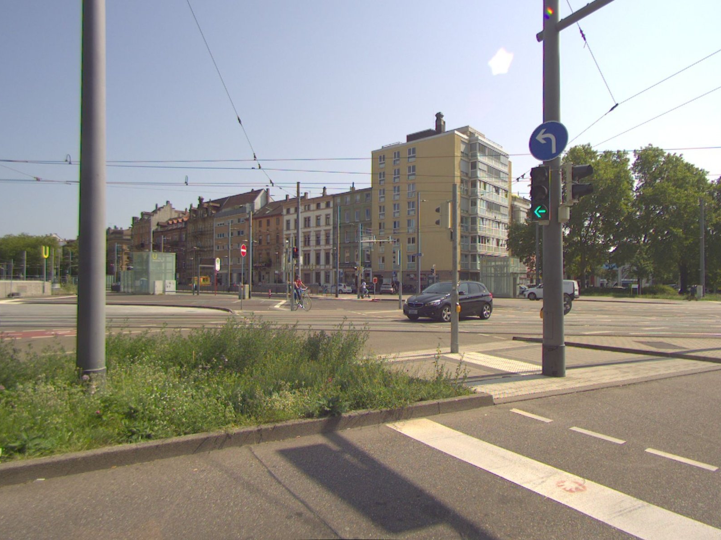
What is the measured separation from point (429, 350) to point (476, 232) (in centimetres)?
6073

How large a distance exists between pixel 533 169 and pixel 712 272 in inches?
3033

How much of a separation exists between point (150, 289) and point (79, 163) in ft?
142

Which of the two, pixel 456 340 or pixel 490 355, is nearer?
pixel 490 355

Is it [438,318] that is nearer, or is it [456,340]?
[456,340]

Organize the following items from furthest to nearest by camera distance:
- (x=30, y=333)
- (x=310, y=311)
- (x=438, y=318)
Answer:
1. (x=310, y=311)
2. (x=438, y=318)
3. (x=30, y=333)

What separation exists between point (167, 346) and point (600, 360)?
23.8 ft

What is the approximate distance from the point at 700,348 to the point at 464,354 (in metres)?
4.64

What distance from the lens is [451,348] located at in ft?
31.3

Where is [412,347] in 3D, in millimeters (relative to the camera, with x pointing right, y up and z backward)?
(1144, -1657, -9826)

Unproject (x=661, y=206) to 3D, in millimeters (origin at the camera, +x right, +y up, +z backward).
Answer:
(40962, 8324, -61249)

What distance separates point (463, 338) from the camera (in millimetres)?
11459

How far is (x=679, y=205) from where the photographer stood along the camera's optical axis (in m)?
58.4

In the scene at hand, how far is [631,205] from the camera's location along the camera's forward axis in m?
55.9

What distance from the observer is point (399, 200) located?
232 feet

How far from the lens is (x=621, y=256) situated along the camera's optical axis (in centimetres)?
6070

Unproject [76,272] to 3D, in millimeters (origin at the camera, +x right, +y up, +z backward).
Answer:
(-3197, -23, -4927)

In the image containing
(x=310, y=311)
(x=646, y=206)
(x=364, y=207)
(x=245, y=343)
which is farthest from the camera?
(x=364, y=207)

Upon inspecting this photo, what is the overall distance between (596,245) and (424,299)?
5616 cm

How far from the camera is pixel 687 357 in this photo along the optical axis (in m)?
8.49

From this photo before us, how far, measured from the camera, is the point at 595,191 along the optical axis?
54.4 m

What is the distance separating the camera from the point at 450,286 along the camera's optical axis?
9.57m
